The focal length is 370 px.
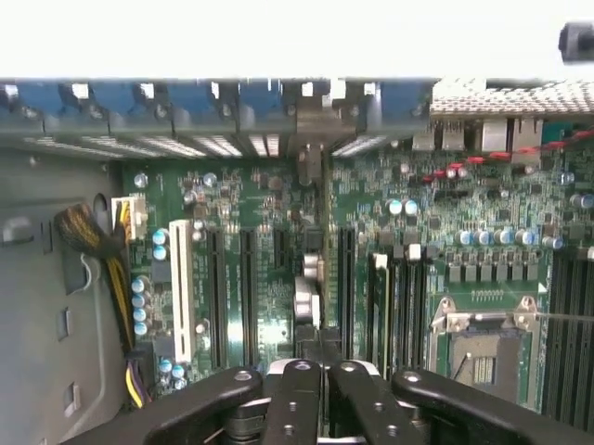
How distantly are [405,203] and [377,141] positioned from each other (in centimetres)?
8.8

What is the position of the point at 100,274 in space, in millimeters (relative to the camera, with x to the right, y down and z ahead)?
(-101, 25, 188)

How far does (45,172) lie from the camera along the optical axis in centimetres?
15.7

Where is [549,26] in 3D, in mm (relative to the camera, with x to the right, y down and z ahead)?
(54, -43, 77)

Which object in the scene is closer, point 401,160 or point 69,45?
point 69,45

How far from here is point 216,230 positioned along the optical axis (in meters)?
0.225

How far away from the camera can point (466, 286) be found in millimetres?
239

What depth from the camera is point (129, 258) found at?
0.226 metres

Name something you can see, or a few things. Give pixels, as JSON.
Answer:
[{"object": "gpu", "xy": [312, 288]}]

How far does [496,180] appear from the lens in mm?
232

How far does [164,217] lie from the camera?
0.225m

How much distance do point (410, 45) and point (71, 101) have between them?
9.5 cm

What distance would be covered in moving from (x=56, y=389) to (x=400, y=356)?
194 mm

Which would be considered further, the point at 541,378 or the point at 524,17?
the point at 541,378

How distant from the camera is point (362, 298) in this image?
0.236 meters

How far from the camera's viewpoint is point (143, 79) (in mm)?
75

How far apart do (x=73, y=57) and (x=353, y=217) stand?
0.179 m

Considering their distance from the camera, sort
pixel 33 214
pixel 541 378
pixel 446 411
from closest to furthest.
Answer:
pixel 446 411, pixel 33 214, pixel 541 378
